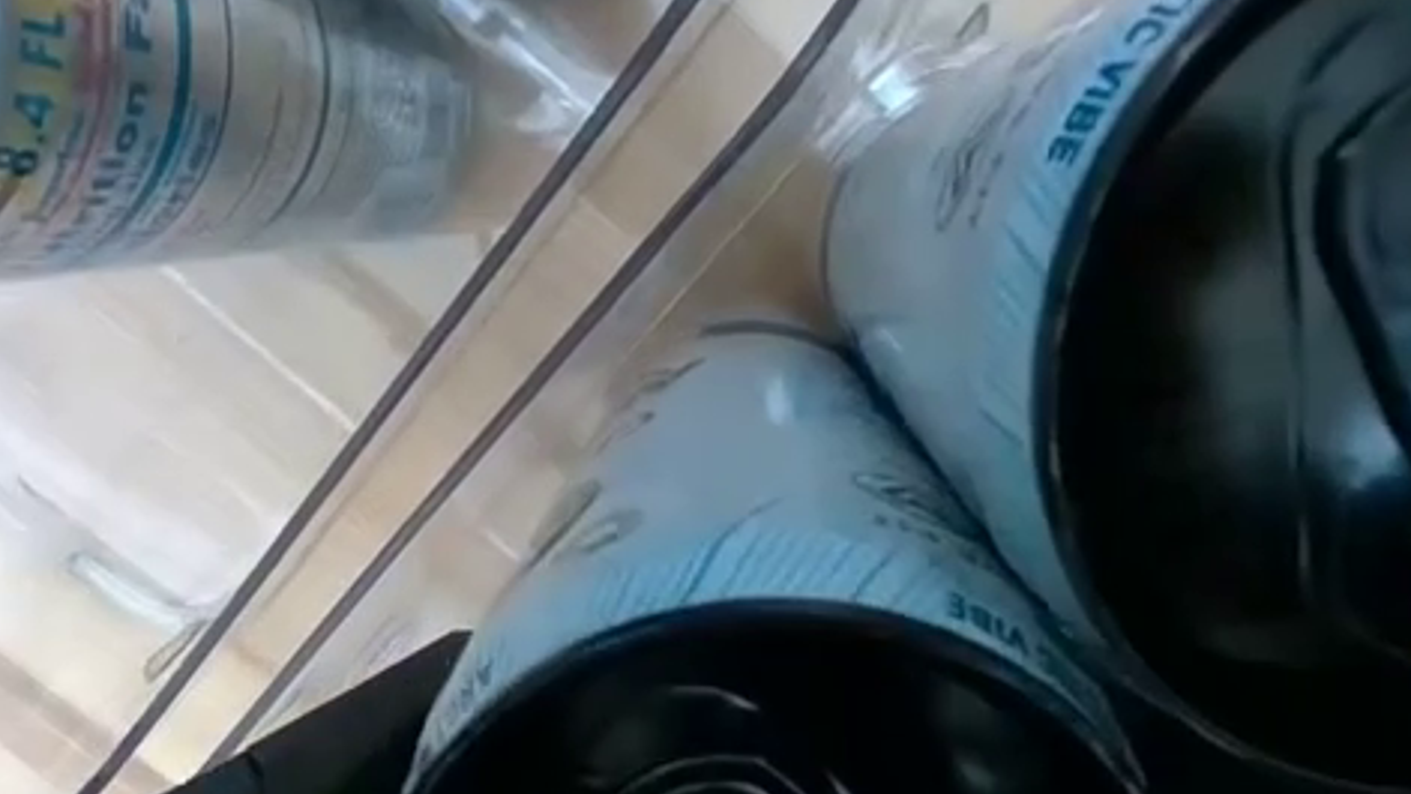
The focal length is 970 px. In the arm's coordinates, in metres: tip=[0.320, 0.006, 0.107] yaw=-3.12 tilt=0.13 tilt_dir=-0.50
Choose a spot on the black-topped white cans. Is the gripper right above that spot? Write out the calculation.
Black-topped white cans: at (846, 693)
Going straight down, the gripper lands at: (765, 652)
Offset right in the picture ≈ 0.006 m
Offset up in the picture ≈ 0.013 m (as if seen from straight overhead; perspective puts the point's pixel below the landing spot)
Picture right, in the arm's axes = (cos(yaw), sin(yaw)) = (cos(-3.12), sin(-3.12)) = (-1.000, -0.022)
Picture up, in the arm's axes = (-sin(yaw), cos(yaw)) = (0.022, -1.000)
Move = offset right × picture right + offset up × picture up = 0.006 × (-1.000, -0.022) + 0.013 × (0.022, -1.000) = (-0.006, -0.013) m
Target = tip + move = (0.320, 0.006) + (-0.006, -0.013) = (0.314, -0.007) m
Distance to move = √((-0.006)² + (-0.013)²) = 0.014 m
Lined up (within 0.02 m)? 0.014 < 0.02, so yes
